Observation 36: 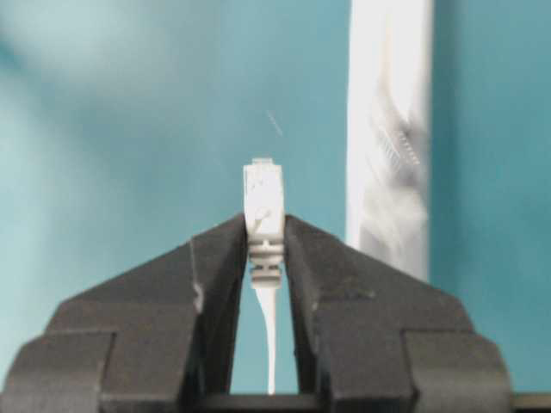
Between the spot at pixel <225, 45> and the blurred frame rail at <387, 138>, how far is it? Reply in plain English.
Around 9.0 centimetres.
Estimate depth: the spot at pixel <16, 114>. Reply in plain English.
That's 27.3 centimetres.
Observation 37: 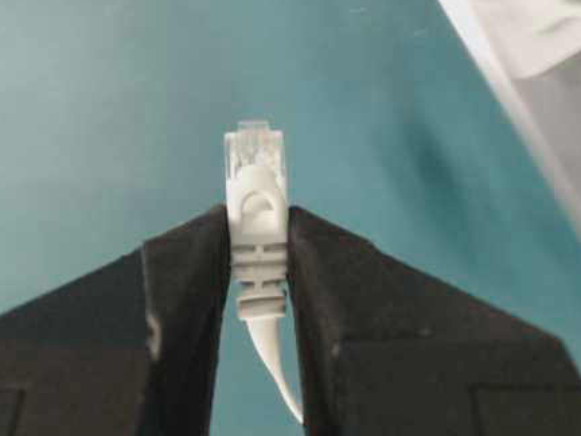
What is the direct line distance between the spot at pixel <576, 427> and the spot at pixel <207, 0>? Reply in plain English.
Around 16.0 centimetres.
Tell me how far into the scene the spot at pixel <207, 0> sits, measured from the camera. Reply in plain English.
Its depth is about 21.1 centimetres.
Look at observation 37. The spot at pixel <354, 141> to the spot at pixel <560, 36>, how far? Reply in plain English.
Roughly 5.8 centimetres in a straight line.
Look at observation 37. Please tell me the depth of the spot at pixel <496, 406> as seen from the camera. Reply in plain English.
7.6 centimetres or so.
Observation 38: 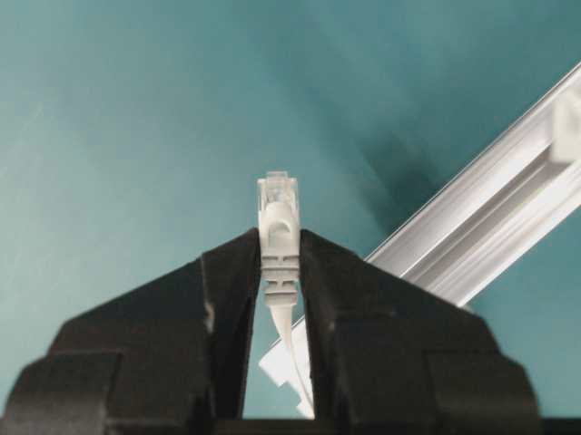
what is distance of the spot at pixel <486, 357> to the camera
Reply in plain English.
7.7 centimetres.
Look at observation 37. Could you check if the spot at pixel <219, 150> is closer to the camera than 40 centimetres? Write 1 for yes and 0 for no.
1
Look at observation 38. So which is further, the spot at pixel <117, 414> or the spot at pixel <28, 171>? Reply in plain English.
It would be the spot at pixel <28, 171>.
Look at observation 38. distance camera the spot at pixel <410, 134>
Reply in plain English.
21.0 centimetres or so.
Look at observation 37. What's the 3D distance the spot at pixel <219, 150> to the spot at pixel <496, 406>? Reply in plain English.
Close to 14.5 centimetres.
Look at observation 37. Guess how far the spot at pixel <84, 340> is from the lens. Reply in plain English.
About 8.3 centimetres from the camera.
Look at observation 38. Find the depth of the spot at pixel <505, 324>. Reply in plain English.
21.0 centimetres from the camera.
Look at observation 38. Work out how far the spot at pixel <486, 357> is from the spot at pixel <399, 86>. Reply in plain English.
Straight line: 15.0 centimetres.
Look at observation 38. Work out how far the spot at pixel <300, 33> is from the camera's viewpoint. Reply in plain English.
Around 21.7 centimetres.
